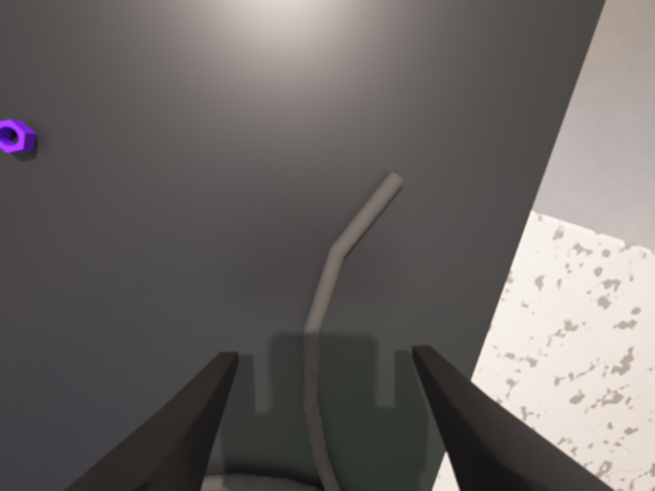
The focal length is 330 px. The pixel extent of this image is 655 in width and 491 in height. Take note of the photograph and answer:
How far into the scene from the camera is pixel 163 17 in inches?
4.42

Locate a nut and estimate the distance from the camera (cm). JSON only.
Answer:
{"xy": [23, 134], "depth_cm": 11.3}

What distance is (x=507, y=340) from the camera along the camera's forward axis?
154 mm

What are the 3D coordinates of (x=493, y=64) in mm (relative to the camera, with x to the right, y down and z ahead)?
(62, -67, 124)

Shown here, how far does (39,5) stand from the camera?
0.109m

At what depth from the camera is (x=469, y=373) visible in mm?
157

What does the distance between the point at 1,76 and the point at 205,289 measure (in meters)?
0.099

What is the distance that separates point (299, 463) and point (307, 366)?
2.31 inches

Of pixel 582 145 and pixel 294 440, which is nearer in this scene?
pixel 294 440

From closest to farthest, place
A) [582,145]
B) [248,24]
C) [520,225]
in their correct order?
[248,24] → [520,225] → [582,145]

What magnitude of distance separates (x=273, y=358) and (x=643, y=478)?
21.4cm

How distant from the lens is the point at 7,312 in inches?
5.24

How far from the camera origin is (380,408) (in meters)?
0.158

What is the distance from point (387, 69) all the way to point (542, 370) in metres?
0.154

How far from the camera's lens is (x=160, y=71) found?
11.6cm

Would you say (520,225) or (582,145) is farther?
(582,145)

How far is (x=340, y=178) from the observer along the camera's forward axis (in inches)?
5.12

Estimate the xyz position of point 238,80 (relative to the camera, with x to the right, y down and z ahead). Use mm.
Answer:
(-31, -59, 119)
